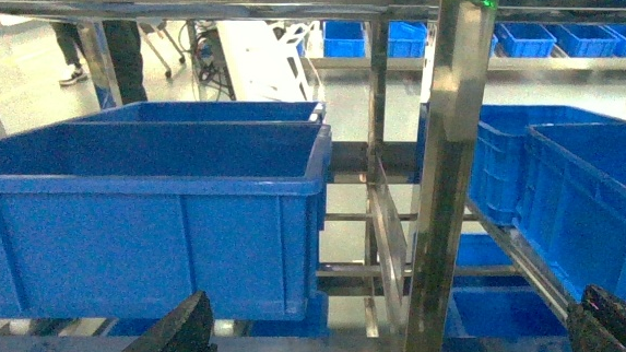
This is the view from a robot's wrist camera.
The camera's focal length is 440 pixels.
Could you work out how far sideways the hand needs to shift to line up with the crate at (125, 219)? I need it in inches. left 9.7 in
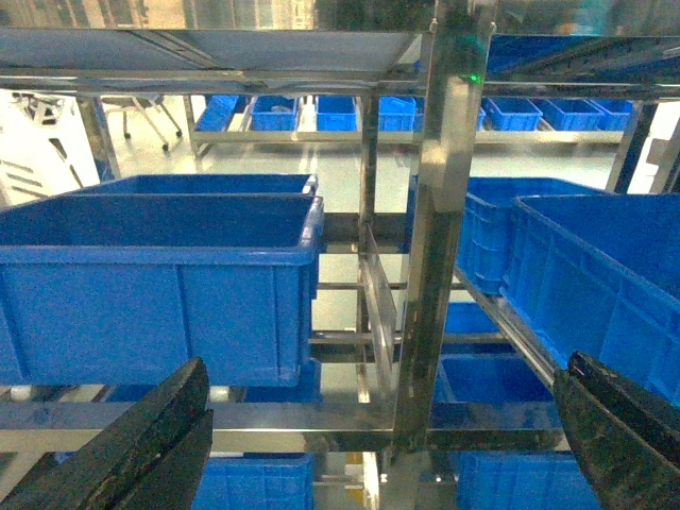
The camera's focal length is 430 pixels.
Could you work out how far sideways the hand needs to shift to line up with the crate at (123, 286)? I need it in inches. left 9.7 in
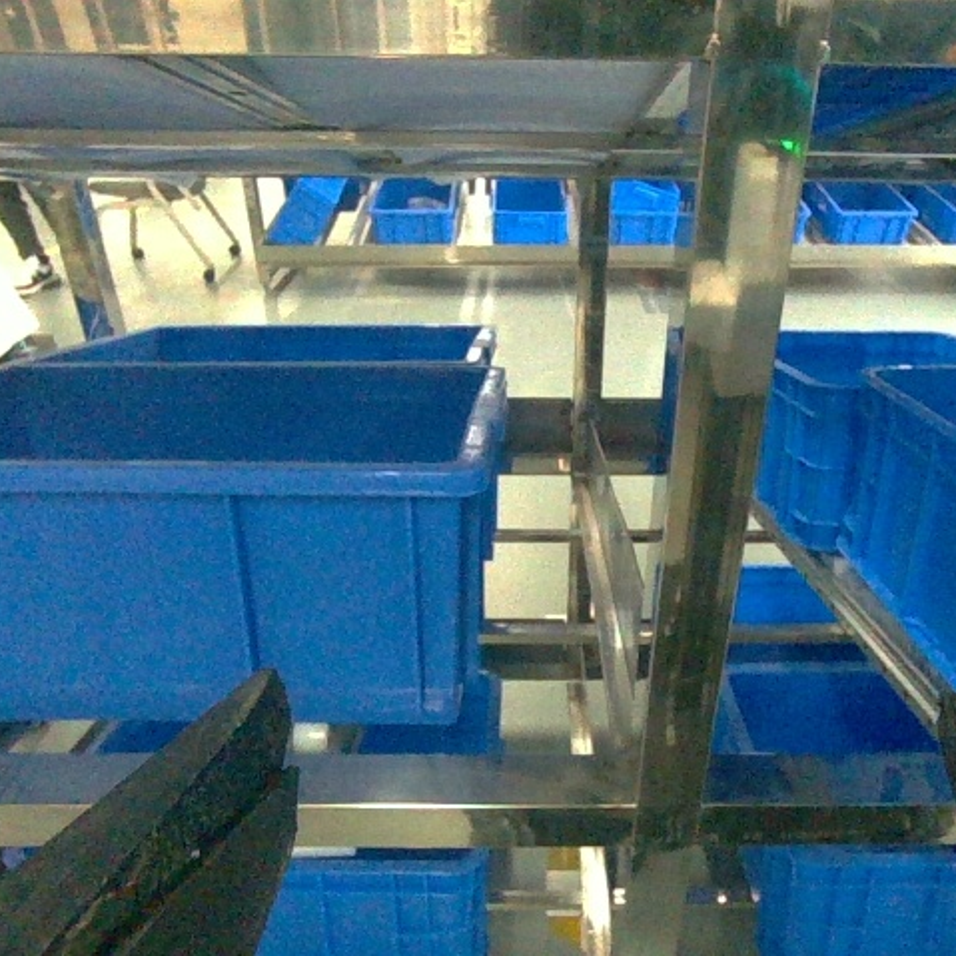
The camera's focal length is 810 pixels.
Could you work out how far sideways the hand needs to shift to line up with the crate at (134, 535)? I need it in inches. left 9.6 in
